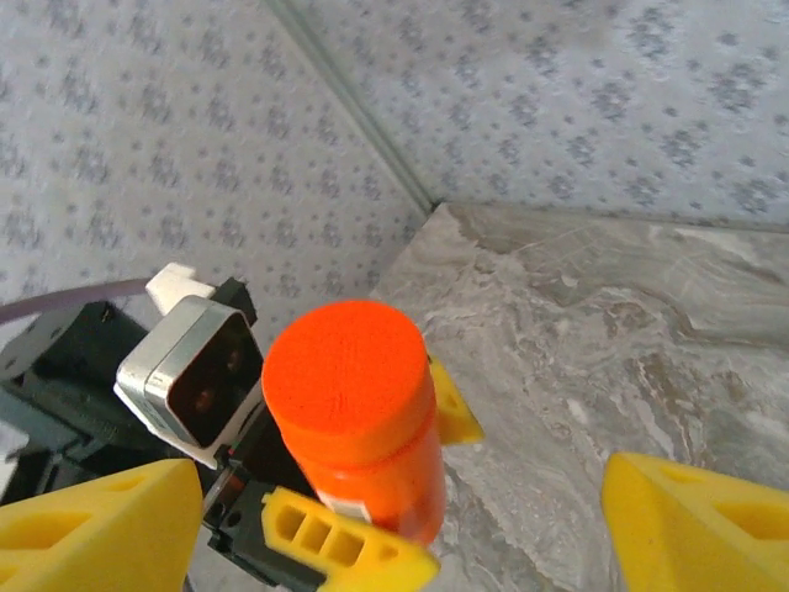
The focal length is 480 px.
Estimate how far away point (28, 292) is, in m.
0.61
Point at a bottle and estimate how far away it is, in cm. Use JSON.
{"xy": [359, 408], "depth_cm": 13.0}
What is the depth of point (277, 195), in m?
0.78
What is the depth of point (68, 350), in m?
0.21
